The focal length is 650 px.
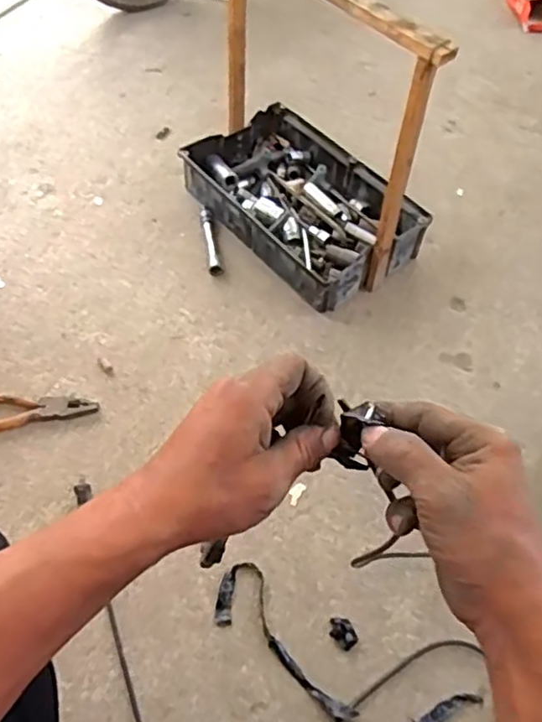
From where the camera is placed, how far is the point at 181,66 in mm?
1182

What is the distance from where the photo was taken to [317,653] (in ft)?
2.220

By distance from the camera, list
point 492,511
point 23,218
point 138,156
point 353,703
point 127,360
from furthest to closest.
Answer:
point 138,156 → point 23,218 → point 127,360 → point 353,703 → point 492,511

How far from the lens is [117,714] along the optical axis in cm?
63.4

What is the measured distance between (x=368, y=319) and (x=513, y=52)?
0.704 metres

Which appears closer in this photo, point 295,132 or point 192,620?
point 192,620

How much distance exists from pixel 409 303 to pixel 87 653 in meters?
0.601

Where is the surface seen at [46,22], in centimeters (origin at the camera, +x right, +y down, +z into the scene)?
(-43.9, -66.3, 124.0)

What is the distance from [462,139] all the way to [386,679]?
0.858 m

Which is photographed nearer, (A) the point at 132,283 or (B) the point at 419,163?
(A) the point at 132,283

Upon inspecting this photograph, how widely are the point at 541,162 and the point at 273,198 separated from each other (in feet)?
1.534

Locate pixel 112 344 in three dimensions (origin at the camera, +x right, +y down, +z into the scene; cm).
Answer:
(-21.4, -2.3, 86.6)

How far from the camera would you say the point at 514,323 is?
902mm

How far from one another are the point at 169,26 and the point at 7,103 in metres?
0.355

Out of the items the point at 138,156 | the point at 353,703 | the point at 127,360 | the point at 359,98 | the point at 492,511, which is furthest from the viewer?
the point at 359,98

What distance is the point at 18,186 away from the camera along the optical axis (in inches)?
39.54

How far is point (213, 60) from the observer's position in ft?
3.872

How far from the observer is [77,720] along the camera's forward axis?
2.060 feet

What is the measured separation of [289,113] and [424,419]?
0.805 meters

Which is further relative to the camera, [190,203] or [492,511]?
[190,203]

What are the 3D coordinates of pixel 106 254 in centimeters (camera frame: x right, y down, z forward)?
(-24.1, -15.7, 94.2)

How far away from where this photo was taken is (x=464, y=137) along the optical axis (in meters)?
1.110

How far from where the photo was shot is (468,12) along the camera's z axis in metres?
1.288
